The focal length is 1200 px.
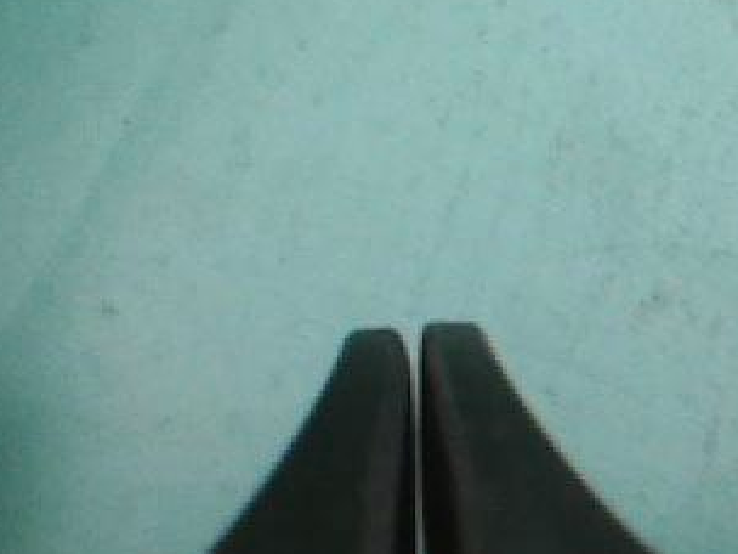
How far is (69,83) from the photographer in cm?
20.7

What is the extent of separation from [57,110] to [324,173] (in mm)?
50

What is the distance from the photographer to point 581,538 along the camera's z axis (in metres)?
0.082

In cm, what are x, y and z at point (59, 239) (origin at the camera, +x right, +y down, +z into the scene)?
(-5.2, -0.7, 20.5)

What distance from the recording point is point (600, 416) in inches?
9.56

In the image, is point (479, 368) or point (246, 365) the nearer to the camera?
point (479, 368)

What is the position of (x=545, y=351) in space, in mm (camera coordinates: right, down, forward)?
(35, 14, 239)

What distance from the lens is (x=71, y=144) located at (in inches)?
8.14

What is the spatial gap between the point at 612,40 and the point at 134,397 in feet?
0.417

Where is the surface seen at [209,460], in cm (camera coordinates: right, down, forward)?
(-2.7, 3.1, 21.2)

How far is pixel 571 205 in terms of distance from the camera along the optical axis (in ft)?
0.812

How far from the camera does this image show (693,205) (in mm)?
259

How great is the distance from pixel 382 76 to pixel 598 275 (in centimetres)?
6.1

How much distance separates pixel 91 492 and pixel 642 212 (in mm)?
124

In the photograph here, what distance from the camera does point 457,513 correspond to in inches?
3.43

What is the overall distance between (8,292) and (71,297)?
10 millimetres

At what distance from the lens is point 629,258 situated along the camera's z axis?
0.251 meters

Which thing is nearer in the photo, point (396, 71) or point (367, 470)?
point (367, 470)

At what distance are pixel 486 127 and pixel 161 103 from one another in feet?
0.222

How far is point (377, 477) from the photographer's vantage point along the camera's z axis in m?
0.091

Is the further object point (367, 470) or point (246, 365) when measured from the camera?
point (246, 365)
